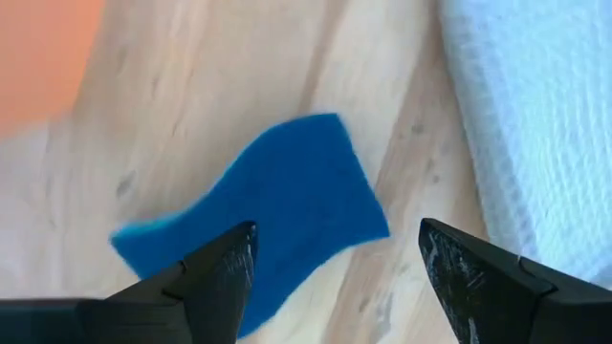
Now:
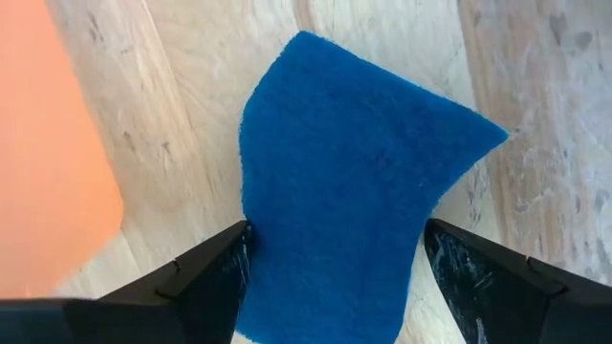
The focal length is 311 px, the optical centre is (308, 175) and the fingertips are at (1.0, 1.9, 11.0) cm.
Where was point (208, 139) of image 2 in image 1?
[196, 100]
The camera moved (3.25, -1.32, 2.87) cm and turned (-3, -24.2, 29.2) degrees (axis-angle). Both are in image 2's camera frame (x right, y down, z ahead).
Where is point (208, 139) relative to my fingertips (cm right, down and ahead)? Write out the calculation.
In image 1: (196, 100)
Lens distortion: small
With the camera's turn undone = (196, 100) rotated by (3, 24.2, -29.2) degrees = (302, 118)
Disparity in x = 302 - 208 = 94 px
Pixels from centre = 302 - 308 = -6 px
Depth = (focal length · move right - pixels from centre · move ahead) / disparity = (311 · 3.25 - (-6) · 2.87) / 94 = (1010.75 - (-17.22)) / 94 = 1027.97 / 94 = 10.9 cm
Right of the camera = (x - centre x) · depth / focal length = (208 - 308) · 10.9 / 311 = -3.5 cm
Down from the camera = (y - centre y) · depth / focal length = (139 - 175) · 10.9 / 311 = -1.3 cm
Offset = (right, down, depth) - fingertips = (-3.5, -1.3, 10.9) - (1.0, 1.9, 11.0) = (-4.5, -3.2, -0.1) cm
If I closed now, would that point be between the fingertips? no
